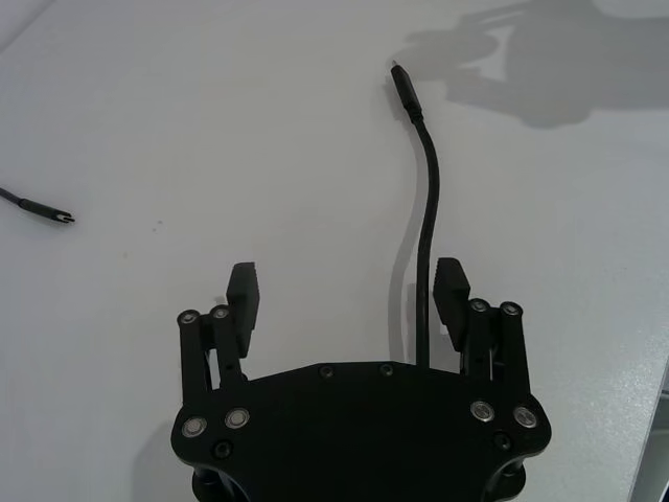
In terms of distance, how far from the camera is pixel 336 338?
184 millimetres

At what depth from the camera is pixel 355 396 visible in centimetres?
10.5

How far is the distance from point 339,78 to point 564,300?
0.637 ft

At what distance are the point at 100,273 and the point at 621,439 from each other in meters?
0.243

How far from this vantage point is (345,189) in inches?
8.94

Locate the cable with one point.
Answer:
(434, 187)

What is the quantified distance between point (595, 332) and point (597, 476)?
0.191 feet

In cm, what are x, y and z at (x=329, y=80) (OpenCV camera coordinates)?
(-0.3, -11.6, 27.6)

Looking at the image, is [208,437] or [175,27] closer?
[208,437]

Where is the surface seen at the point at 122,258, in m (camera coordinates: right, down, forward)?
(-0.108, 0.003, 0.210)

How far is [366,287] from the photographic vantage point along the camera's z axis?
0.644 ft

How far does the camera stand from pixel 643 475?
153 mm

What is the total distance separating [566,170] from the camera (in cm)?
22.2

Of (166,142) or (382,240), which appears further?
(166,142)

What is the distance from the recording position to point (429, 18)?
299mm

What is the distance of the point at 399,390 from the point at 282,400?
0.030 meters

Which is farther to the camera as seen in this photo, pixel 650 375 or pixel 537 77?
pixel 537 77

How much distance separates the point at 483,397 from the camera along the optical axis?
0.104m
